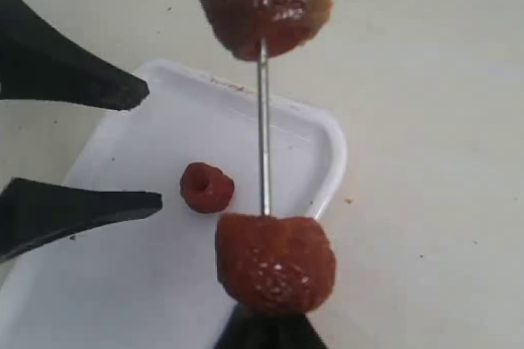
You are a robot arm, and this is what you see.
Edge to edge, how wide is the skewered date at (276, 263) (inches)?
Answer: 1.0 in.
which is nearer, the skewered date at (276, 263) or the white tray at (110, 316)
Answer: The skewered date.
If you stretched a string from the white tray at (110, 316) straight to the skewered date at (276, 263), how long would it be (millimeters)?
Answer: 214 mm.
